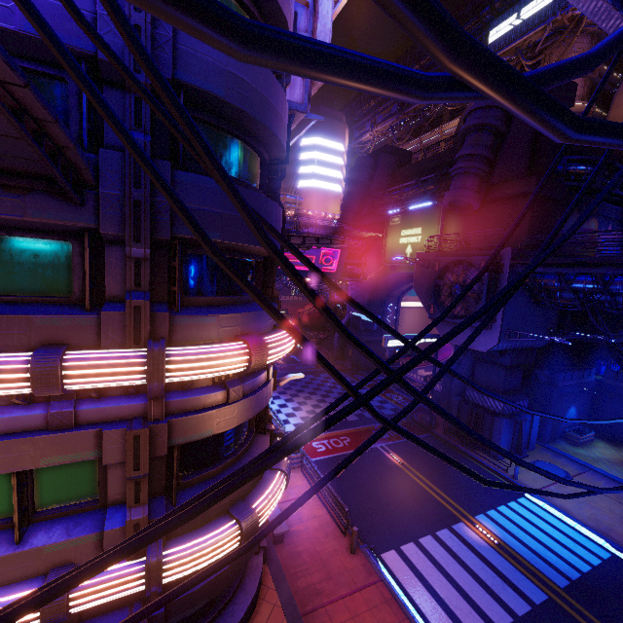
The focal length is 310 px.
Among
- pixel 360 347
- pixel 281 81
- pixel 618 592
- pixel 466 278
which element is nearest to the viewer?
pixel 360 347

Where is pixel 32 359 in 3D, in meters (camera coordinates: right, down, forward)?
(-4.77, 0.82, 5.33)

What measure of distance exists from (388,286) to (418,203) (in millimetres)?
10647

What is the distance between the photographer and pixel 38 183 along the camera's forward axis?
5281 millimetres

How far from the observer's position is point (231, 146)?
7.84 meters

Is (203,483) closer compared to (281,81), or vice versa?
(203,483)

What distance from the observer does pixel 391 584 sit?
11.5 metres

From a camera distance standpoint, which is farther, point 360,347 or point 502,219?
point 502,219

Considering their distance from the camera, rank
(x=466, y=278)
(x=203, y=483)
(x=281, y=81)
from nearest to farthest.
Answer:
(x=203, y=483)
(x=281, y=81)
(x=466, y=278)

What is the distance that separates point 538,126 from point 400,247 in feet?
105

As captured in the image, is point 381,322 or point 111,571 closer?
point 381,322

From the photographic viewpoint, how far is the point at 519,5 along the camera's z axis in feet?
117

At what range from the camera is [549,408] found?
2219cm

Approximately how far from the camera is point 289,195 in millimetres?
63781

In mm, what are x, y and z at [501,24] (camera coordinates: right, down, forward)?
(22967, -34598, 37594)

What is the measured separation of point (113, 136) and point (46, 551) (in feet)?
27.7

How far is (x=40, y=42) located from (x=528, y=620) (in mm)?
20221

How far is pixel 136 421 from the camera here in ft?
22.2

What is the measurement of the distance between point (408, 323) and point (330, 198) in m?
31.1

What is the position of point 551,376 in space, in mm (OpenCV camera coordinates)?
(17741, 4786, 23031)

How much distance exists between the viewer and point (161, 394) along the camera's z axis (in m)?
6.61

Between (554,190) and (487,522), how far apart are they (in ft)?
70.5

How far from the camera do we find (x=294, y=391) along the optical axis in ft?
98.2
